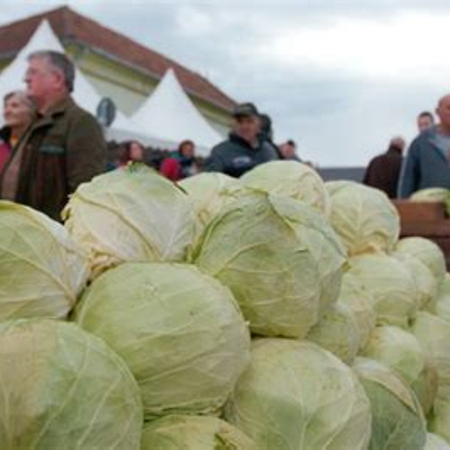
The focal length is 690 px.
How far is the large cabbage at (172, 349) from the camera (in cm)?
127.6
